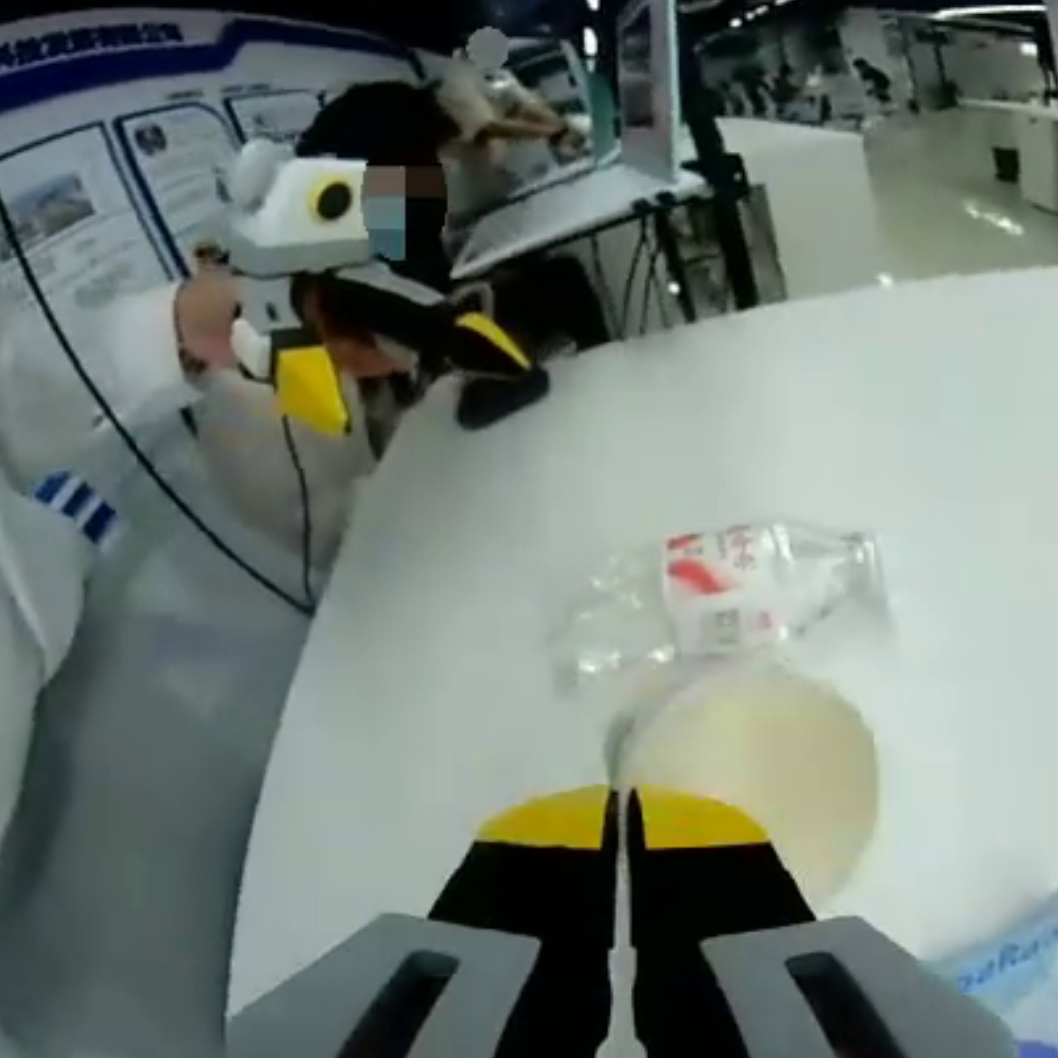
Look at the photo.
> Before I do anything, I need to know how wide the bottle is.
Something like 5.7 centimetres.
